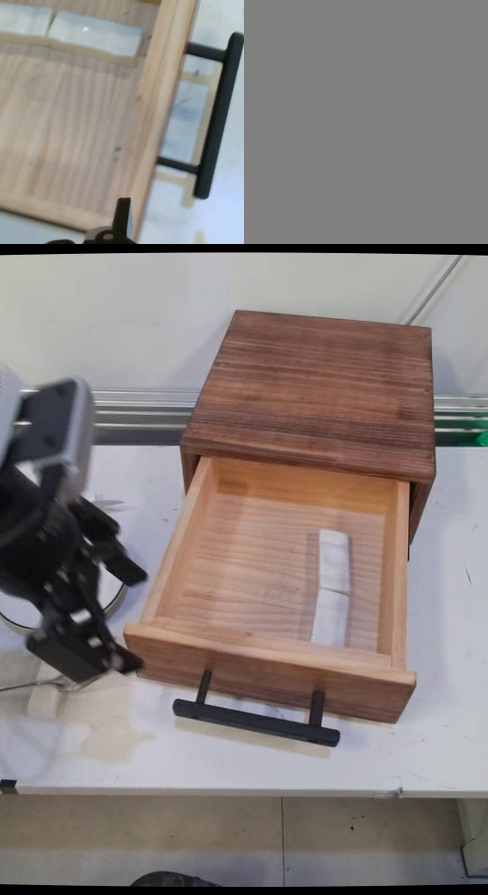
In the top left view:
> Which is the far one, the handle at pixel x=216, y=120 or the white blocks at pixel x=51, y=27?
white blocks
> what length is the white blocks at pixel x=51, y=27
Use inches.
4.1
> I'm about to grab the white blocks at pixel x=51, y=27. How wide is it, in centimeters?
4.6
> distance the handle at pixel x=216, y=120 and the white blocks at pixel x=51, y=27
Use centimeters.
21.7
